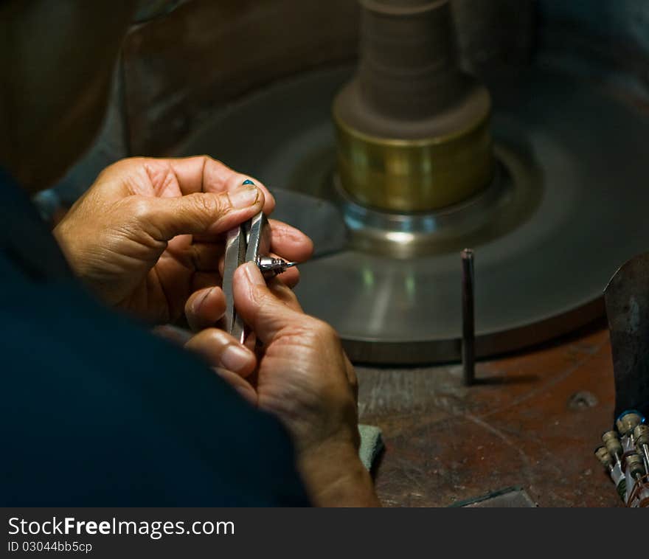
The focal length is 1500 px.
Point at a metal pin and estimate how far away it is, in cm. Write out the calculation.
Pixel: (467, 319)
Edge pixels: (466, 248), (467, 386)
Span in pixels = sqrt((467 - 466)^2 + (386 - 248)^2) = 138 px
True span ≈ 9.5 cm
Distance = focal length * true span / span in pixels = 1500 * 9.5 / 138 = 103.3 cm
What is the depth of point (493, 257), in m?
1.146
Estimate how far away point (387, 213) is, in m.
1.191
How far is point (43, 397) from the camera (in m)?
0.658
